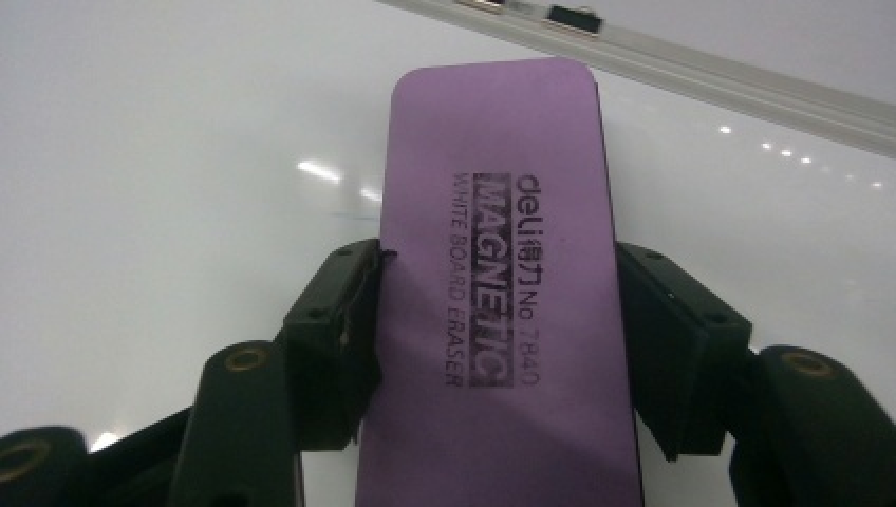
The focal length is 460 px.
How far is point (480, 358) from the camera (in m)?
0.081
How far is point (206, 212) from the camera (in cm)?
14.0
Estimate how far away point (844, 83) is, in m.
0.151
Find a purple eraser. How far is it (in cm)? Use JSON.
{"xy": [499, 425], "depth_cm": 7.7}
